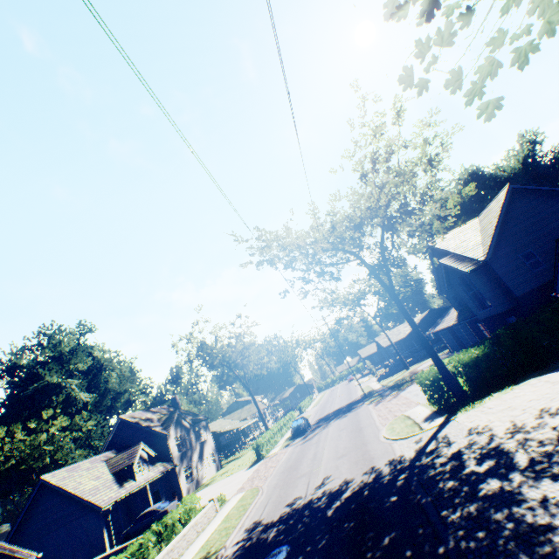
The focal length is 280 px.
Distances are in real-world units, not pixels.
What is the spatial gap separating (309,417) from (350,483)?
35.6 m

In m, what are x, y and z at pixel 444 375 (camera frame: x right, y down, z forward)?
(9.94, 5.77, 16.88)

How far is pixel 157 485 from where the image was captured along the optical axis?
29.8 m

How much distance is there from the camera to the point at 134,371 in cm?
7144

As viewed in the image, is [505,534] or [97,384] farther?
[97,384]

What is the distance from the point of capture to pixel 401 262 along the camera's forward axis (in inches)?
698

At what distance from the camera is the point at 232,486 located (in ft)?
80.1

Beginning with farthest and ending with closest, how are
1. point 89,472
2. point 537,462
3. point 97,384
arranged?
point 97,384, point 89,472, point 537,462

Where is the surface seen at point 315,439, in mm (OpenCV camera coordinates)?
(3427, 15151, 26422)

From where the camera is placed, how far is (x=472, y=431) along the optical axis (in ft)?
39.0

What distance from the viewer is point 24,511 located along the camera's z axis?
23.4m

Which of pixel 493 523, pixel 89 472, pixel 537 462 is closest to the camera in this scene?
pixel 493 523

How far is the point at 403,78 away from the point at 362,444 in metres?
19.8

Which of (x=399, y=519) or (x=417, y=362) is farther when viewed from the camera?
(x=417, y=362)

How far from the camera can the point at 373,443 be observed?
17.1m

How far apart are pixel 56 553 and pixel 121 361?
1775 inches

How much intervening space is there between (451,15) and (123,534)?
3486 cm

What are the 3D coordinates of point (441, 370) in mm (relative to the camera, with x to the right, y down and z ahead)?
(9837, 5541, 16969)

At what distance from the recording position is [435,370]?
17.3 meters

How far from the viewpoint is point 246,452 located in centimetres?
4234

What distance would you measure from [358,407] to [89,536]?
2680cm

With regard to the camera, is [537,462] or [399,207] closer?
[537,462]

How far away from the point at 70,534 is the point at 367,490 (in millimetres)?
26082
